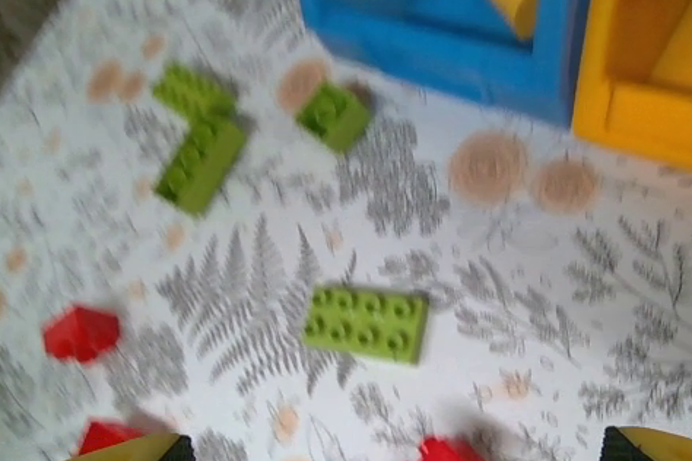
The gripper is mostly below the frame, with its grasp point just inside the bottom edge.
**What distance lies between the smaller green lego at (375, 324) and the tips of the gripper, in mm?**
The smaller green lego at (375, 324) is 187mm away.

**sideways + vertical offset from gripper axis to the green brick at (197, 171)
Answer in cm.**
Move 12.0cm left and 4.0cm down.

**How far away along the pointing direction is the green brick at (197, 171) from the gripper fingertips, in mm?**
About 272mm along the axis.

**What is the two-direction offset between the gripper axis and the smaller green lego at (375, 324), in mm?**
You'd move 7mm left and 84mm down.

